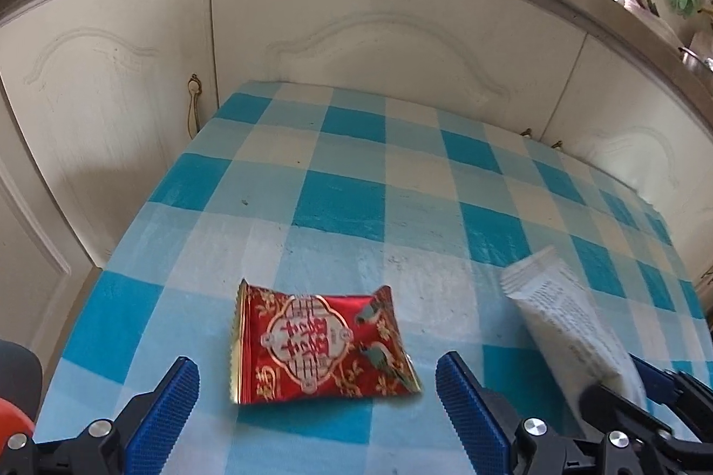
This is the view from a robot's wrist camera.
The small red packet near (x=296, y=346) is roughly 4.2 cm across.
The direct distance between the white packet near (x=581, y=349) and the small red packet near (x=296, y=346) works out to 12.8 cm.
Taking its longest dimension, the small red packet near (x=296, y=346) measures about 7.2 cm.
